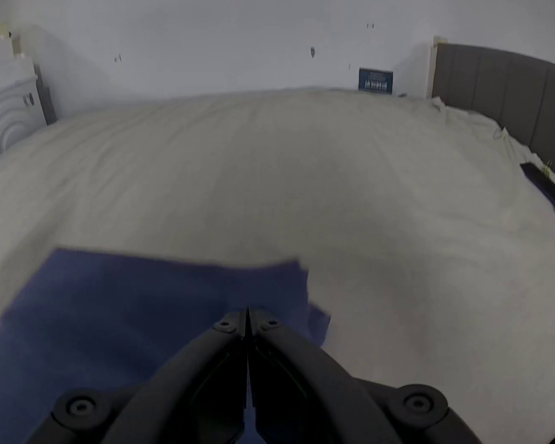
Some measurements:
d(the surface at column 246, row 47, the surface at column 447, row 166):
95.7 centimetres
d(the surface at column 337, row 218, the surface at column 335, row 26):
103.4 centimetres
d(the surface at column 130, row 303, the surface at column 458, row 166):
51.0 centimetres
